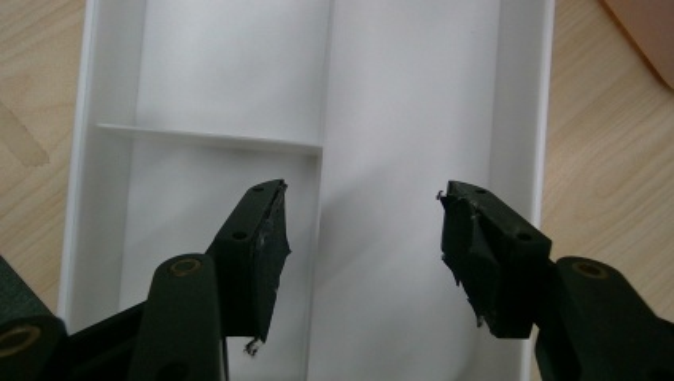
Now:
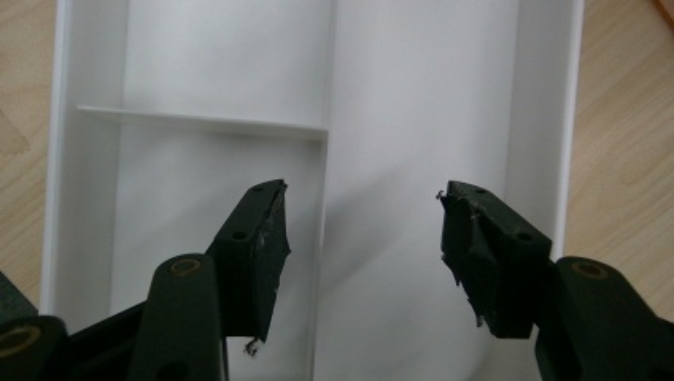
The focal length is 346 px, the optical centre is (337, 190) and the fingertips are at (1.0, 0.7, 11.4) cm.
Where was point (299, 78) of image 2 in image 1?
[297, 97]
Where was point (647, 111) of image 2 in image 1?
[618, 130]
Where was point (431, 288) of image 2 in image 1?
[422, 288]
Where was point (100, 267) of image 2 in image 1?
[111, 270]
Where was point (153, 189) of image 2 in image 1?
[160, 198]
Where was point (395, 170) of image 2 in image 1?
[385, 175]
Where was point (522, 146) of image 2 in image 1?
[502, 157]
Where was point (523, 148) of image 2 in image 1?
[503, 158]
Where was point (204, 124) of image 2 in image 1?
[209, 140]
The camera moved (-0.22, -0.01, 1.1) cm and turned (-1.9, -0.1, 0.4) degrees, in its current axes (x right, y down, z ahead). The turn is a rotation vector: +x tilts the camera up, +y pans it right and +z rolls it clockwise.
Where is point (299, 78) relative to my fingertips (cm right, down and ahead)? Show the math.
Same point in image 1: (297, 97)
Lens distortion: small
Corrected for the turn = (297, 97) rotated by (1.9, 0.1, -0.4) degrees = (297, 85)
Shift in y = 85 - 78 = 7 px, too small to triangulate
Depth ≈ 13.3 cm
Right of the camera = (x - centre x) * depth / focal length = (299 - 337) * 13.3 / 346 = -1.5 cm
Down from the camera = (y - centre y) * depth / focal length = (78 - 190) * 13.3 / 346 = -4.3 cm
Offset = (right, down, depth) - fingertips = (-1.5, -4.3, 13.3) - (1.0, 0.7, 11.4) = (-2.5, -5.0, 1.9) cm
Is that point where the fingertips would close? no
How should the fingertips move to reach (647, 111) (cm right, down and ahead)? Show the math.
Same point in image 1: (618, 130)
Lens distortion: small
Corrected for the turn = (618, 130) rotated by (1.9, 0.1, -0.4) degrees = (620, 116)
Shift in x = 620 - 647 = -27 px
Pixels from centre = 620 - 337 = 283 px
Depth = (focal length * move right - pixels from centre * move ahead) / shift = (346 * (-0.22) - 283 * 1.1) / (-27) = (-76.12 - 311.3) / (-27) = -387.42 / (-27) = 14.3 cm
Right of the camera ≈ 13.0 cm
Down from the camera ≈ -3.3 cm
Offset = (right, down, depth) - fingertips = (13.0, -3.3, 14.3) - (1.0, 0.7, 11.4) = (12.0, -4.0, 2.9) cm
Is that point where the fingertips would close? no
